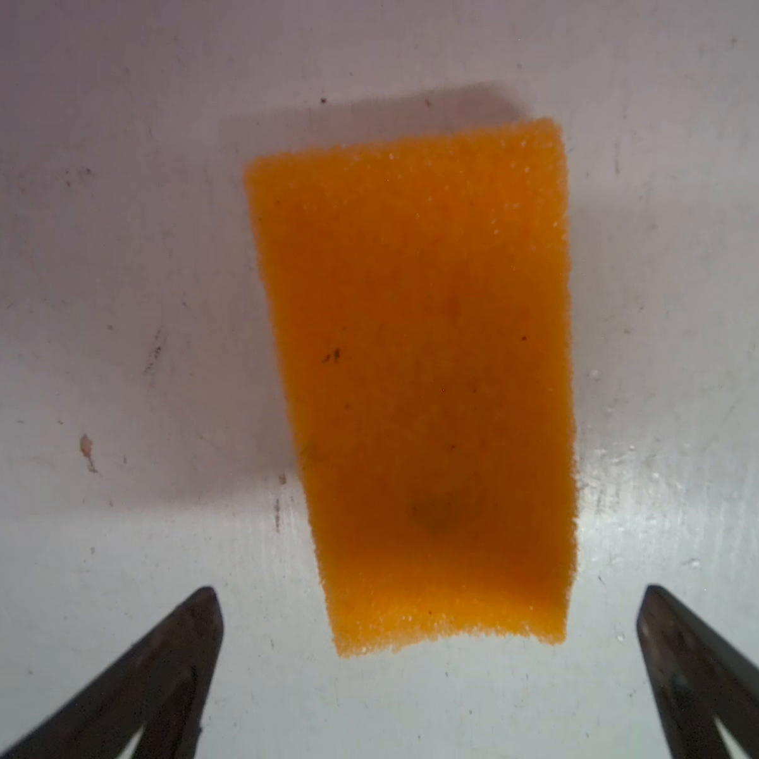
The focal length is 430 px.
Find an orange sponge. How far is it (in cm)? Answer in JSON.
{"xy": [413, 235], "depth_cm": 10.6}
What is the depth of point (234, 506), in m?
0.127
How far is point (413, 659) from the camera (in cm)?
13.8
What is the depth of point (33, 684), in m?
0.140
